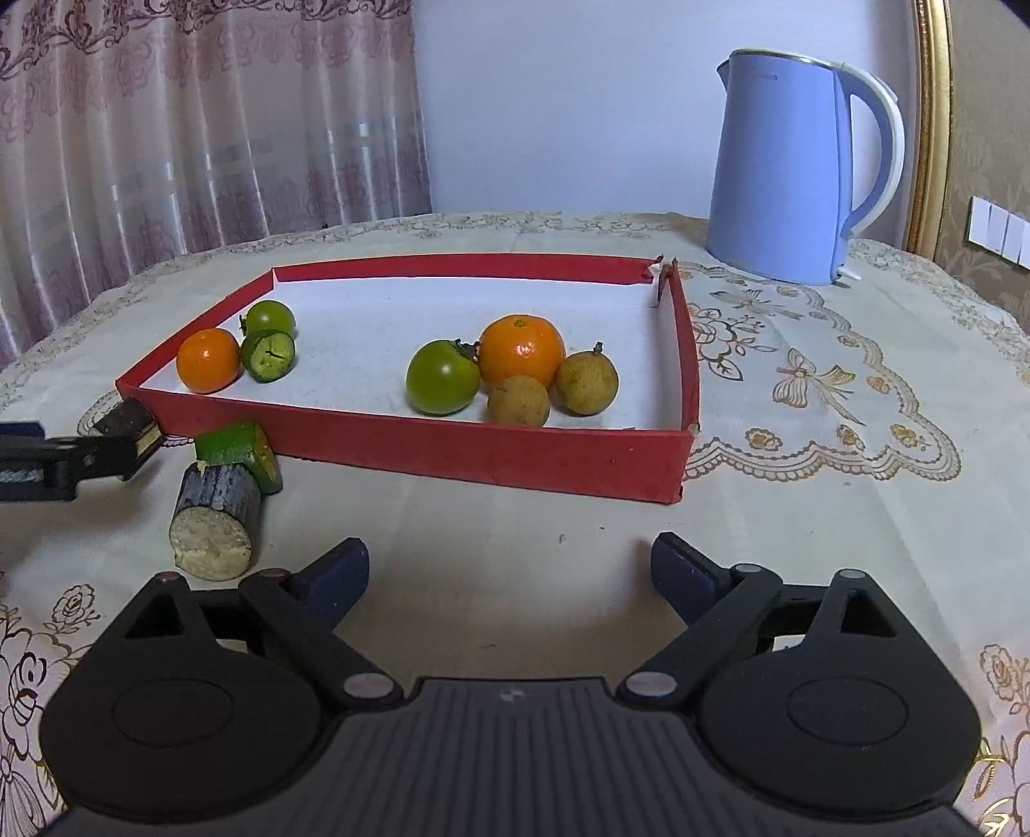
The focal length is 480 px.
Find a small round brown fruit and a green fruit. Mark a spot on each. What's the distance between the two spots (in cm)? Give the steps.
Small round brown fruit: pixel (520, 399), depth ≈ 19.4 cm
Green fruit: pixel (441, 379), depth ≈ 20.8 cm
Difference in the image plane ≈ 3.5 cm
Depth difference = 20.8 - 19.4 = 1.4 cm
Total distance = √(difference in the image plane² + depth difference²) = √(3.5² + 1.4²) = 3.8 cm
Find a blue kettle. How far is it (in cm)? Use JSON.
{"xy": [781, 219], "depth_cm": 35.6}
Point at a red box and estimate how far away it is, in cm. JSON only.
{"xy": [635, 315], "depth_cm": 29.6}
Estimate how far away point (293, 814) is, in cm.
3.2
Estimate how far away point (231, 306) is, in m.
0.31
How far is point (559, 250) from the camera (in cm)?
43.7
